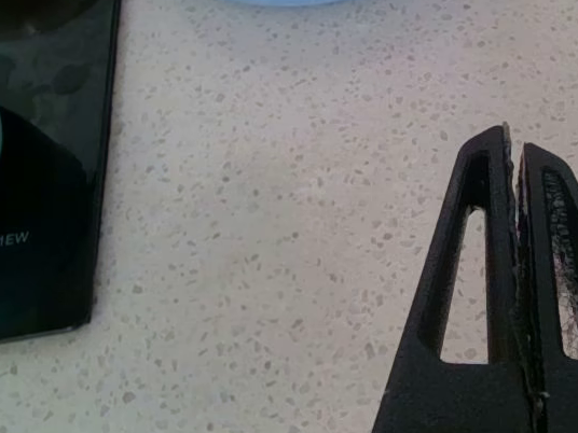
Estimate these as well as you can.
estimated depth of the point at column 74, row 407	30 cm
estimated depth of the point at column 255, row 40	36 cm
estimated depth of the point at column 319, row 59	34 cm
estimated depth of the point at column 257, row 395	28 cm
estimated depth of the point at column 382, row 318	28 cm
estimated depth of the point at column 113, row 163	35 cm
